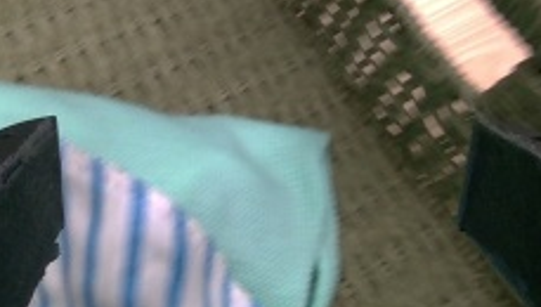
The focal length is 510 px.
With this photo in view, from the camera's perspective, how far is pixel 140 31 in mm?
237

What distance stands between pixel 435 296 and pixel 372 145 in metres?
0.067

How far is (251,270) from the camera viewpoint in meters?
0.179

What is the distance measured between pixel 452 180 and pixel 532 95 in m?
0.065

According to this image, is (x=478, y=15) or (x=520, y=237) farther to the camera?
(x=478, y=15)

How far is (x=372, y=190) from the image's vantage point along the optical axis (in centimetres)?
23.1

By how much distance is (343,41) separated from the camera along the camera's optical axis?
0.225 meters

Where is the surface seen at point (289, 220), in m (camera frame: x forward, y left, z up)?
(0.190, -0.006, -0.024)

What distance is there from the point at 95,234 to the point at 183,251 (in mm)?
26

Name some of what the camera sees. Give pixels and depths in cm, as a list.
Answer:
- cloth (190, 220): 15.4 cm

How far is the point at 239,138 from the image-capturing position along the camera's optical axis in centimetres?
20.0

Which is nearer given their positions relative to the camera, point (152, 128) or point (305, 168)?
point (152, 128)

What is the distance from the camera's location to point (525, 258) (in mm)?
87

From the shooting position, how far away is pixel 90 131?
0.165 metres

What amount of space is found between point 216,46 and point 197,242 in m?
0.117

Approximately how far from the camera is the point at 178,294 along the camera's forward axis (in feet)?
0.495

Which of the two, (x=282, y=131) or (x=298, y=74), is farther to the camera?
(x=298, y=74)

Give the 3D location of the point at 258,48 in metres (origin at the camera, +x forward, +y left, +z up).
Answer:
(0.245, 0.006, 0.051)
